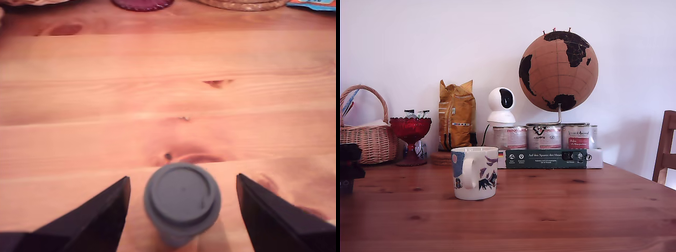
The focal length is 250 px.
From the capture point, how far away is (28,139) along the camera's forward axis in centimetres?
19.1

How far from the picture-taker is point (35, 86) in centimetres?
23.5

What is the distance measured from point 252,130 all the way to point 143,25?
0.695 ft

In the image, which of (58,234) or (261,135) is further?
(261,135)

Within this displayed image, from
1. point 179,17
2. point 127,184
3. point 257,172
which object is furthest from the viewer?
point 179,17

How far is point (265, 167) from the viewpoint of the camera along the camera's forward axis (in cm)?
17.4

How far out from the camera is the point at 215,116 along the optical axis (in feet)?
0.686

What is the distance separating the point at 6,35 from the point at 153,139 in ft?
0.799

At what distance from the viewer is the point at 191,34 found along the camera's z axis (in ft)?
1.023

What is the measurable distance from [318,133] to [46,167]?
0.668ft

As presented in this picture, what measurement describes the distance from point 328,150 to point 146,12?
288 millimetres

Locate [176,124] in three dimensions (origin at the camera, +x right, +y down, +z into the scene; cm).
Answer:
(0.7, -0.1, 20.3)

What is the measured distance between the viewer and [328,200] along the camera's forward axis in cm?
15.7

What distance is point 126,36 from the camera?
0.305 meters

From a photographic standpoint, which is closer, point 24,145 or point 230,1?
point 24,145

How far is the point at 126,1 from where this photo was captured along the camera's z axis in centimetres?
36.4

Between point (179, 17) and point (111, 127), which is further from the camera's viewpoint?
point (179, 17)

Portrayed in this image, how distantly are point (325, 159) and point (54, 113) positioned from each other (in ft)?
0.696

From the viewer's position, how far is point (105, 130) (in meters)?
0.198

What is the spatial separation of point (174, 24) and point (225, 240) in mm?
274

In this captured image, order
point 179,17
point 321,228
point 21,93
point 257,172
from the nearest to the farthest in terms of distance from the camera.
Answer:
point 321,228 < point 257,172 < point 21,93 < point 179,17

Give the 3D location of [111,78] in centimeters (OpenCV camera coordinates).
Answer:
(-5.5, -4.7, 24.6)

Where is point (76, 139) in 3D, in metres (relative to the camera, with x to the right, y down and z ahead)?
(-0.069, 0.010, 0.191)
